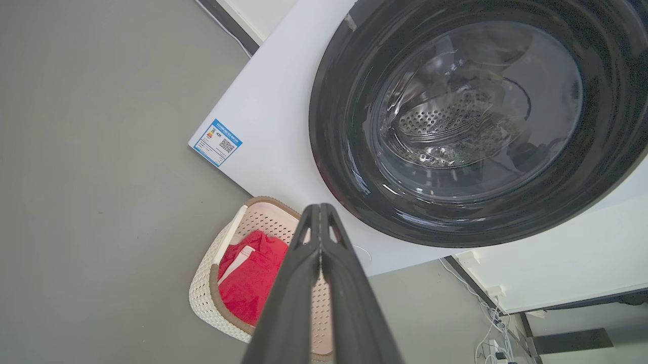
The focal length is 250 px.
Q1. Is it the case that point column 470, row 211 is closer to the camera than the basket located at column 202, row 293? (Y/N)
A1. N

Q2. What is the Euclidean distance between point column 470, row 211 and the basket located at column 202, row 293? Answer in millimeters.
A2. 474 millimeters

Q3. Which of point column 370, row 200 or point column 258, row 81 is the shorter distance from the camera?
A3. Point column 258, row 81

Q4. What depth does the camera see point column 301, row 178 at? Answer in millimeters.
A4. 523 millimeters

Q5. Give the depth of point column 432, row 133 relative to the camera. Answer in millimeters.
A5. 422 millimeters

